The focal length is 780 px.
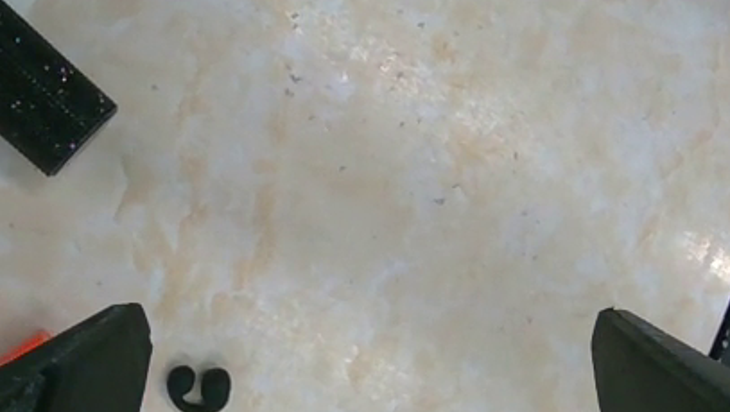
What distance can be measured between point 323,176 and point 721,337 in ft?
0.783

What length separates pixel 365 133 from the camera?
36.0 cm

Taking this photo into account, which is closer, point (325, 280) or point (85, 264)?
point (85, 264)

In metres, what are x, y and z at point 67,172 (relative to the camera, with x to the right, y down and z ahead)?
(-0.123, -0.014, 0.320)

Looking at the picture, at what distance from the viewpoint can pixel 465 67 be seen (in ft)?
1.234

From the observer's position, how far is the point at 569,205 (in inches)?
15.41

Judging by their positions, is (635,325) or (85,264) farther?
(85,264)

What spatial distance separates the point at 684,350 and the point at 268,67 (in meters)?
0.261

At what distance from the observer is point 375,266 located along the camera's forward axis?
360mm

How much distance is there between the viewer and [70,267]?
1.048 feet

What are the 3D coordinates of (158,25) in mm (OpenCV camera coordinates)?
(-88, -77, 333)

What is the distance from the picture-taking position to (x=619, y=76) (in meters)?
0.402

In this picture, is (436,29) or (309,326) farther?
(436,29)

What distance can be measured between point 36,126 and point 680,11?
0.326m

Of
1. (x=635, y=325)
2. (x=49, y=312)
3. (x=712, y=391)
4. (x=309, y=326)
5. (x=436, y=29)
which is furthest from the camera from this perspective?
(x=436, y=29)

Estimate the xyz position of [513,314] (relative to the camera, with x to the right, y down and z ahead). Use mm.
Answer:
(73, 54, 380)

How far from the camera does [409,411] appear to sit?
0.363 metres

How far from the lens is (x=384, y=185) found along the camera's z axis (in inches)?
14.25

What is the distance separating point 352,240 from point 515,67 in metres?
0.120

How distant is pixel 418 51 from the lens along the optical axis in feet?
1.210

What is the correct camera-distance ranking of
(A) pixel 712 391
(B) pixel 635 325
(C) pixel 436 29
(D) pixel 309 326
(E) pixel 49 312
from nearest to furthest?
(A) pixel 712 391
(B) pixel 635 325
(E) pixel 49 312
(D) pixel 309 326
(C) pixel 436 29

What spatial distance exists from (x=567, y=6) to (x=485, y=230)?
0.122 metres

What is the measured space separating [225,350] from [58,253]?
81 mm
